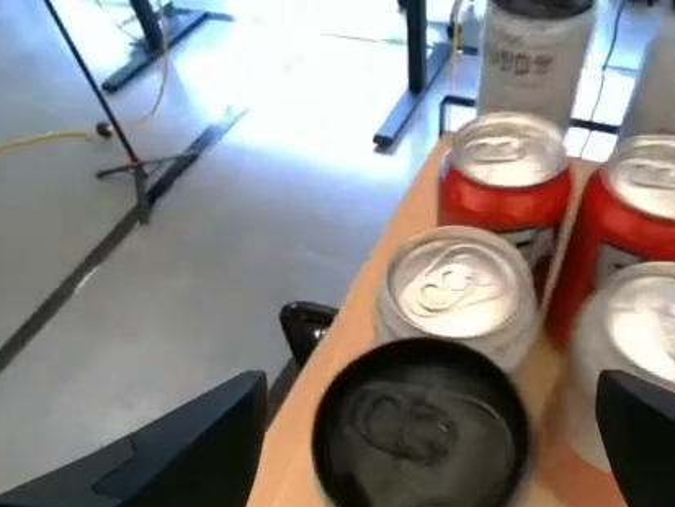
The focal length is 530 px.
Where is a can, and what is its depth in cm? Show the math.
Position in the image: (538, 31)
Opposite edges: (483, 55), (581, 65)
Span in the image = sqrt((581 - 483)^2 + (65 - 55)^2) = 99 px
True span ≈ 4.9 cm
Distance from the camera = focal length * true span / span in the image = 530 * 4.9 / 99 = 26.2 cm
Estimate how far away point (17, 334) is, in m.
1.603
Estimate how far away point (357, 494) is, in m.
0.124
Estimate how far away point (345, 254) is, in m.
1.706
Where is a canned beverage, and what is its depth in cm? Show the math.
Position in the image: (455, 295)
Opposite edges: (385, 275), (536, 310)
Span in the image = sqrt((536 - 385)^2 + (310 - 275)^2) = 155 px
True span ≈ 5.8 cm
Distance from the camera = focal length * true span / span in the image = 530 * 5.8 / 155 = 19.8 cm
